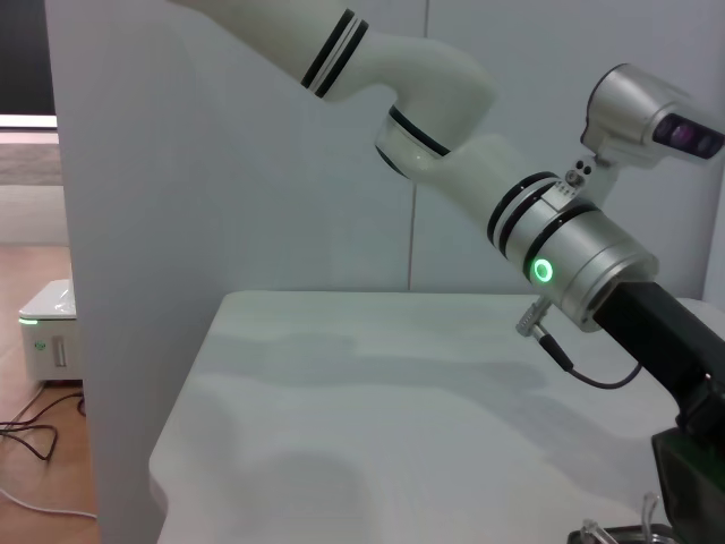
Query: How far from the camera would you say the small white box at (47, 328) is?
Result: 2.067 m
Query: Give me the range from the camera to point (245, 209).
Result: 0.772 m
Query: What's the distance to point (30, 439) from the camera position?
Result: 1.825 m
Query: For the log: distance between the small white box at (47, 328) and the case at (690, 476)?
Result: 2.056 m
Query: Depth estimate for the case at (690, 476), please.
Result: 0.347 m
